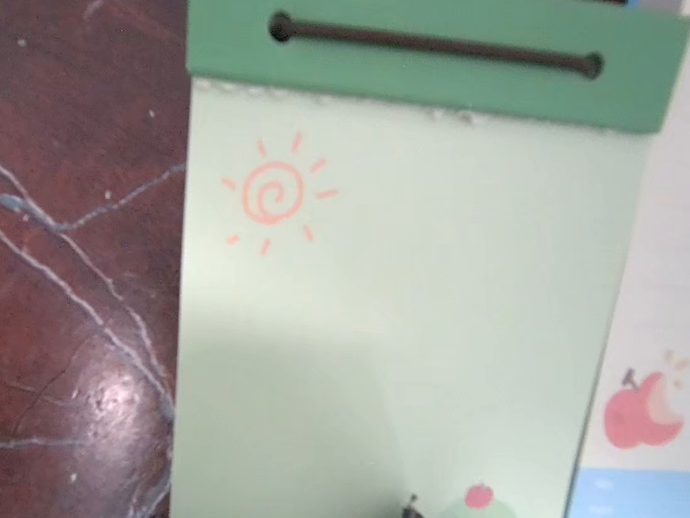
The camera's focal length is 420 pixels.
(1) I want to know how far the apple at (641, 420) is from the camera. (in centimeters)
Solution: 9.9 cm
(2) What's the camera depth reading for the small red sun doodle at (274, 190), in centimeters?
Solution: 8.0 cm
(3) Width of the apple at (641, 420) please. (in centimeters)
Solution: 1.6 cm
(4) Give me the direct distance from the small red sun doodle at (274, 190) to the apple at (641, 420). (in centimeters)
Solution: 9.9 cm
